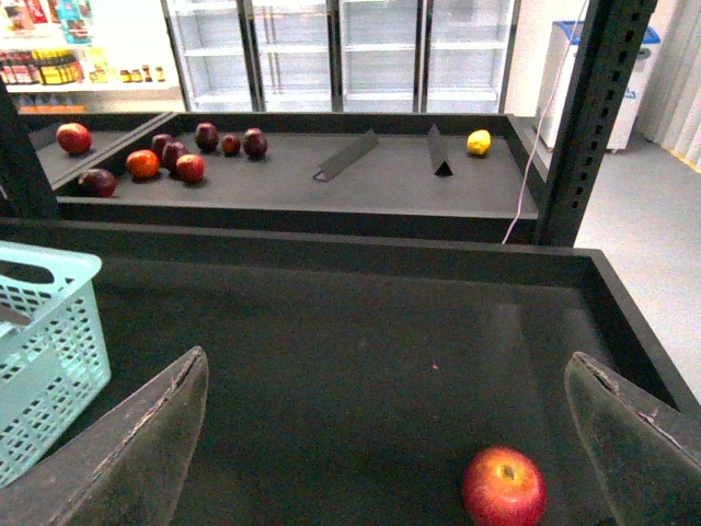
straight-line distance the basket located at (49, 330) to the surface at (180, 300)	30 cm.
depth reading for the surface at (353, 294)	78 cm.
sensor-to-yellow fruit distance	131 cm.
